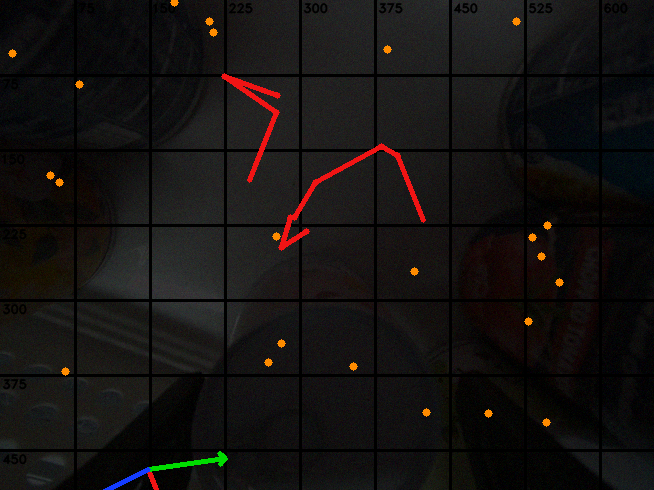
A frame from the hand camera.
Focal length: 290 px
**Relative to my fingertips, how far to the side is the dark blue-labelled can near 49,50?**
Left 60mm.

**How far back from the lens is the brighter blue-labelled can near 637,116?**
Approximately 90mm.

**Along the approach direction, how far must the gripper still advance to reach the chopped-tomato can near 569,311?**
Approximately 11mm.

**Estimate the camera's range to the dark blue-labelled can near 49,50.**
Approximately 62mm.

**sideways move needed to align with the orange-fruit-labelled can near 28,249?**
Left 96mm.

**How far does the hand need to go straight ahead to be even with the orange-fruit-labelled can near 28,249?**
Approximately 16mm.

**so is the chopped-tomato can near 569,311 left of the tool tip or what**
No.

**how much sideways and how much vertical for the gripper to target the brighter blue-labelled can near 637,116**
Right 95mm; up 75mm.

